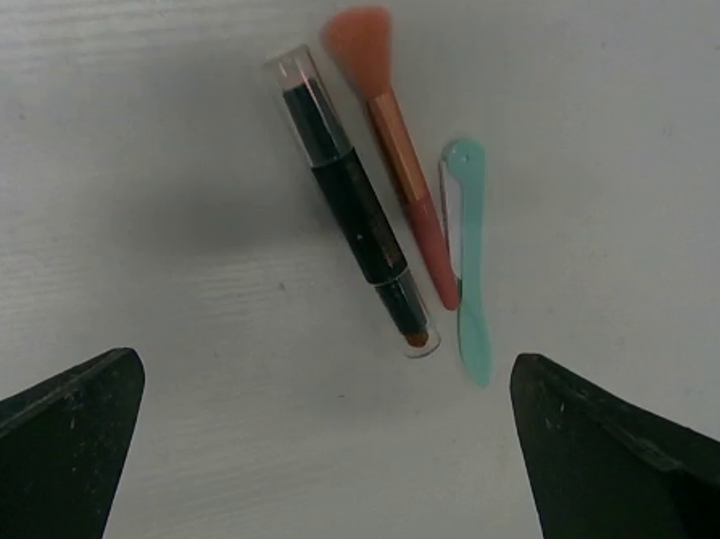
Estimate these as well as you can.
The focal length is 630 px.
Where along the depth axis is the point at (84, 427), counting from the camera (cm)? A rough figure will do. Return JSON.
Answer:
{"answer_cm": 12}
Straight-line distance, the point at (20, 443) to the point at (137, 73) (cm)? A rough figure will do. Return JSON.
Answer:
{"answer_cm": 14}
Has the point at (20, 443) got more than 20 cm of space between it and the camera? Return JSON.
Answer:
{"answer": false}
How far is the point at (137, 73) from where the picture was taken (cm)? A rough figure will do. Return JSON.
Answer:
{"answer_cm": 20}
